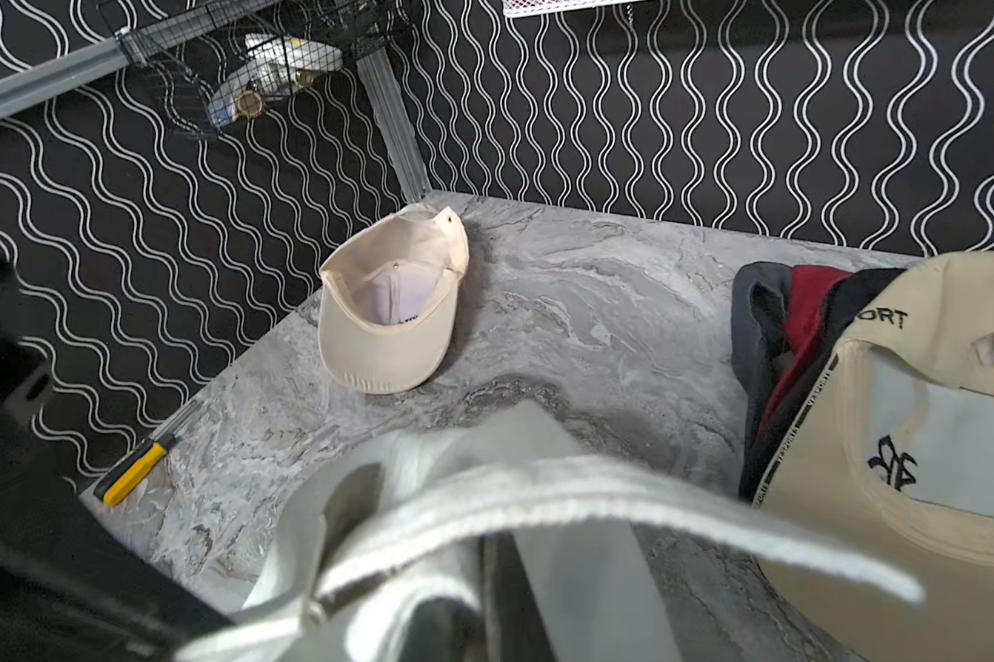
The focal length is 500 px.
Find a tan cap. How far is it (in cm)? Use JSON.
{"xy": [395, 274], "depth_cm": 78.4}
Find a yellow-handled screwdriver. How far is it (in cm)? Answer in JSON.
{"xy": [124, 477], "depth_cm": 59.8}
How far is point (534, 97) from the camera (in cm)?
78.7
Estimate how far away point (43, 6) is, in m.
0.560
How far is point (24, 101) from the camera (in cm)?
54.6
